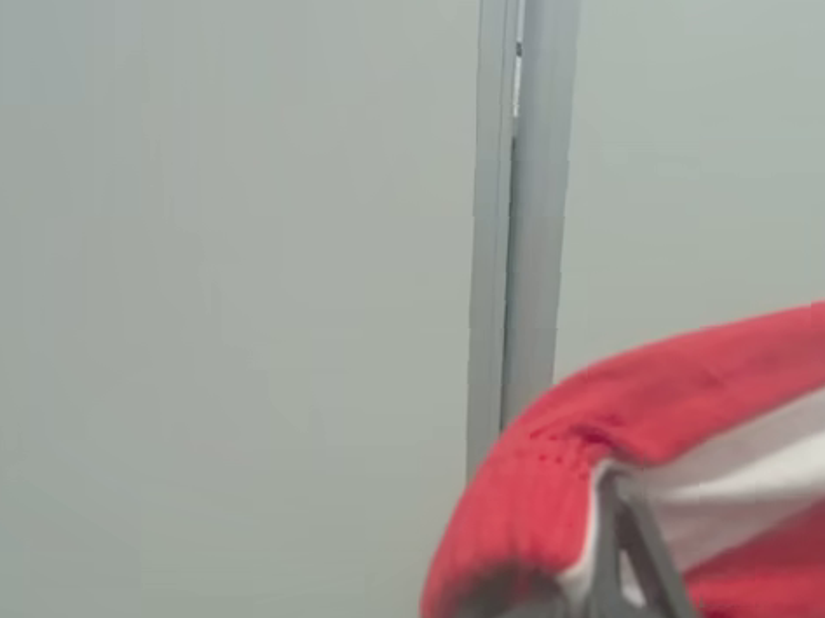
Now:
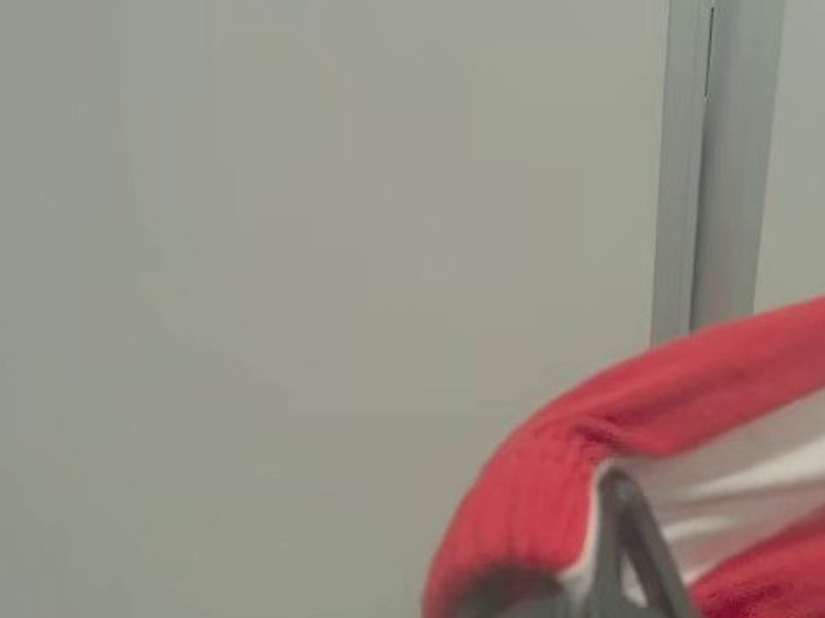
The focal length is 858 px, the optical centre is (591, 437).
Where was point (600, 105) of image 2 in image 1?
[441, 131]
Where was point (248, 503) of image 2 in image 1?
[146, 439]
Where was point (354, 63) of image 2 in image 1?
[239, 91]
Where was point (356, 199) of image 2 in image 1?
[240, 197]
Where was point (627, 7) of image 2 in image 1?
[460, 56]
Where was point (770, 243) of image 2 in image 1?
[588, 247]
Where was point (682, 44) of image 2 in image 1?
[507, 86]
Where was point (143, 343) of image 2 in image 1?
[63, 302]
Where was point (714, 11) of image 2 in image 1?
[532, 61]
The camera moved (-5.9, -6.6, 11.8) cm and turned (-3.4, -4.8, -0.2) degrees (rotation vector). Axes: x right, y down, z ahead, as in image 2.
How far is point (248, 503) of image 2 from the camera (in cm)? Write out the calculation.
Same point in image 1: (146, 439)
Lens distortion: small
Corrected for the turn = (146, 439) rotated by (3.4, 4.8, 0.2) degrees = (233, 388)
Shift in y = 388 - 503 = -115 px
Pixels from centre = 388 - 437 = -49 px
Depth = (focal length · move down - pixels from centre · move ahead) / shift = (858 · (-6.6) - (-49) · 11.8) / (-115) = (-5662.8 - (-578.2)) / (-115) = -5084.6 / (-115) = 44.2 cm
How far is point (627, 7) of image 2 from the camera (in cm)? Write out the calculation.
Same point in image 1: (460, 56)
Lens distortion: small
Corrected for the turn = (460, 56) rotated by (3.4, 4.8, 0.2) degrees = (532, -3)
Shift in x = 532 - 627 = -95 px
Pixels from centre = 532 - 591 = -59 px
Depth = (focal length · move right - pixels from centre · move ahead) / shift = (858 · (-5.9) - (-59) · 11.8) / (-95) = (-5062.2 - (-696.2)) / (-95) = -4366 / (-95) = 46.0 cm
